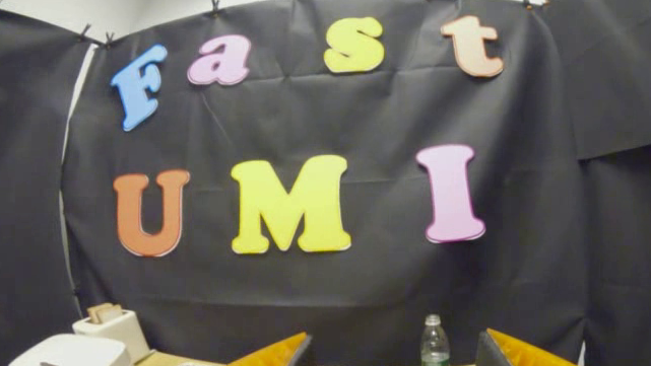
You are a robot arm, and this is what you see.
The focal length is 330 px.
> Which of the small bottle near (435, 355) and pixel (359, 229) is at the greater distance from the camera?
pixel (359, 229)
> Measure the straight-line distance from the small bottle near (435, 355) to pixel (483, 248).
15.8 in
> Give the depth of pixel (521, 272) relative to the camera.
30.9 in
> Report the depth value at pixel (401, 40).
40.5 in
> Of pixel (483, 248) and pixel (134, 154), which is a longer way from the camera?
pixel (134, 154)
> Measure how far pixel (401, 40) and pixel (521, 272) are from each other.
37.7 in
